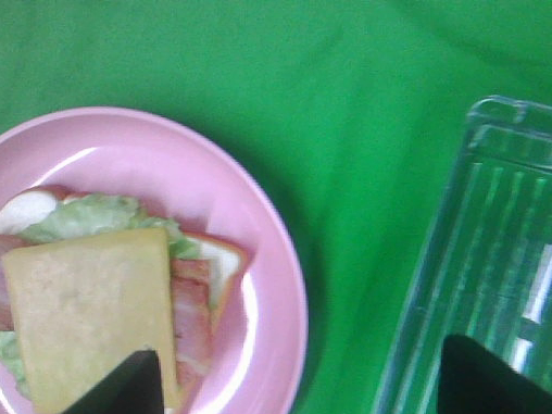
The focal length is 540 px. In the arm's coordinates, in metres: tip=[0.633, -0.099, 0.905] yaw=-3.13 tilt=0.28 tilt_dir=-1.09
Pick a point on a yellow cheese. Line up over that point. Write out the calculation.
Yellow cheese: at (89, 296)
Going straight down, the gripper lands at: (325, 264)
Error right in the picture ≈ -0.117 m
Error up in the picture ≈ -0.015 m
Picture right, in the arm's axes = (cos(yaw), sin(yaw)) = (cos(-3.13), sin(-3.13)) = (-1.000, -0.012)
Picture up, in the arm's axes = (-sin(yaw), cos(yaw)) = (0.012, -1.000)
Move = error right × picture right + error up × picture up = -0.117 × (-1.000, -0.012) + (-0.015) × (0.012, -1.000) = (0.117, 0.016) m
New position = tip + move = (0.633, -0.099) + (0.117, 0.016) = (0.750, -0.083) m
Distance to move = √(0.117² + 0.016²) = 0.118 m
Lined up before the move (within 0.02 m)? 0.118 ≥ 0.02, so no
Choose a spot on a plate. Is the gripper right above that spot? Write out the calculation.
Plate: at (91, 149)
Going straight down, the gripper lands at: (325, 264)
Error right in the picture ≈ -0.125 m
Error up in the picture ≈ 0.059 m
Picture right, in the arm's axes = (cos(yaw), sin(yaw)) = (cos(-3.13), sin(-3.13)) = (-1.000, -0.012)
Picture up, in the arm's axes = (-sin(yaw), cos(yaw)) = (0.012, -1.000)
Move = error right × picture right + error up × picture up = -0.125 × (-1.000, -0.012) + 0.059 × (0.012, -1.000) = (0.126, -0.057) m
New position = tip + move = (0.633, -0.099) + (0.126, -0.057) = (0.759, -0.156) m
Distance to move = √(0.126² + (-0.057)²) = 0.138 m
Lined up (within 0.02 m)? 0.138 ≥ 0.02, so no
